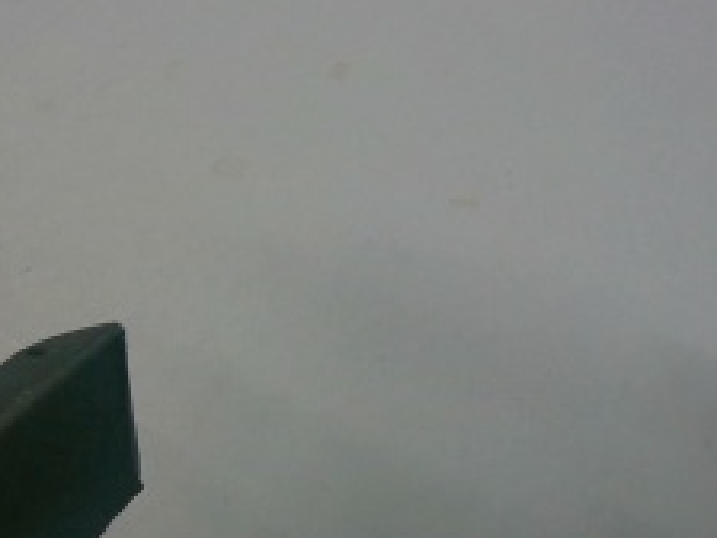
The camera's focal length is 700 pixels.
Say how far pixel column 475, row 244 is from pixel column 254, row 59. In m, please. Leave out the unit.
0.09

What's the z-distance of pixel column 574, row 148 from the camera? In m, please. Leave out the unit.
0.17

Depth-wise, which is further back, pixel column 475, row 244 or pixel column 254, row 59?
pixel column 254, row 59

